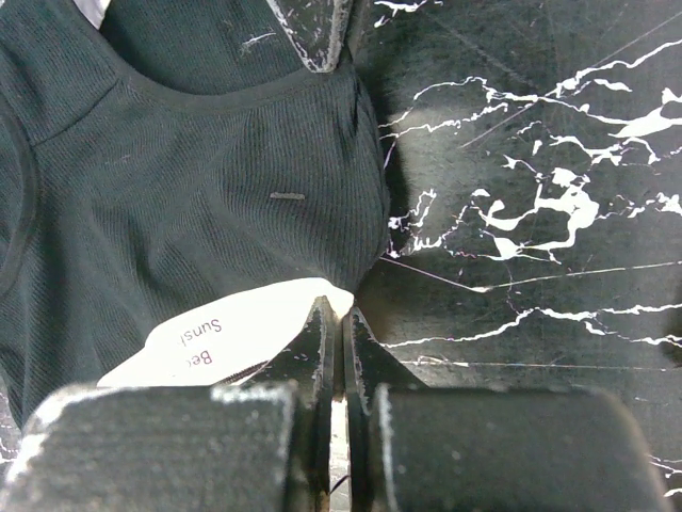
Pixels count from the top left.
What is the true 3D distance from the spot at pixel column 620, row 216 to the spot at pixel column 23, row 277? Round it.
30 cm.
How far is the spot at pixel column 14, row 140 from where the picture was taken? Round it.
22 cm.
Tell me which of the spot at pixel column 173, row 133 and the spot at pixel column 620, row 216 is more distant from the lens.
The spot at pixel column 173, row 133.
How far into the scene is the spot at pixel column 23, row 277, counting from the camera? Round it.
23 cm.
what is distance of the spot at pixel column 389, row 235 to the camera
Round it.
18 cm.
